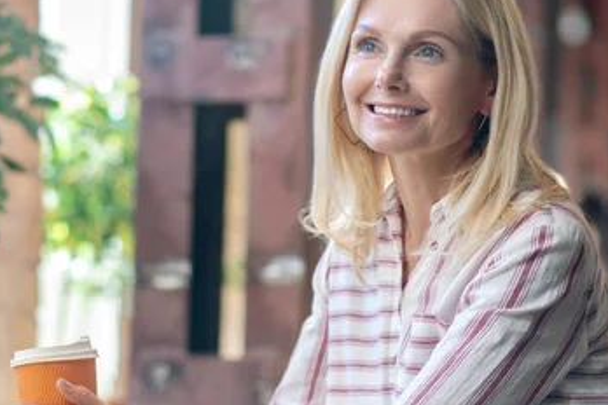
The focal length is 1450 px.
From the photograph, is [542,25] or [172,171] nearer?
[172,171]

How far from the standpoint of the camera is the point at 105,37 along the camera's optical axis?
748cm

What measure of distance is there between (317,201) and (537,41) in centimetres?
433

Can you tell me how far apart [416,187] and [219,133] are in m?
1.08

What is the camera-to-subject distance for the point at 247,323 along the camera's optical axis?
109 inches

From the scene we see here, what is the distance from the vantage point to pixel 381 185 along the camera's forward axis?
1.91m

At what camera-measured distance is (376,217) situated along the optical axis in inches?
72.9

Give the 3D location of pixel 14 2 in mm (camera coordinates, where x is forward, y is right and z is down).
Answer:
(2885, -576, -399)

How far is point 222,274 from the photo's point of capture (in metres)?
2.85

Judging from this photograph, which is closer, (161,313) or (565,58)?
(161,313)

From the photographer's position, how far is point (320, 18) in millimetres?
2784

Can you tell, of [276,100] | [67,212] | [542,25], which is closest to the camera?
[276,100]

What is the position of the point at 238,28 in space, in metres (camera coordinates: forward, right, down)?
(2.83, -0.13, -0.34)

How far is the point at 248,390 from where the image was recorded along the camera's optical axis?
273cm

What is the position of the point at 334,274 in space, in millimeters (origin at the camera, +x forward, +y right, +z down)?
(1852, 39, 93)

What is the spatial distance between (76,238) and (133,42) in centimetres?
154

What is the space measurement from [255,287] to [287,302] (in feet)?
0.22

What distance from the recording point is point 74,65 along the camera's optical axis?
7.05m

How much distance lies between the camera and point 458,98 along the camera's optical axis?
1.72 m

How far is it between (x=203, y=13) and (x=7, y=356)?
771 mm

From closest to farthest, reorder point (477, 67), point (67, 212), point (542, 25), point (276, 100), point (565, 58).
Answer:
point (477, 67) < point (276, 100) < point (67, 212) < point (542, 25) < point (565, 58)

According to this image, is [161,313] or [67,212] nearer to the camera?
[161,313]

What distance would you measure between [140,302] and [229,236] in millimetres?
323
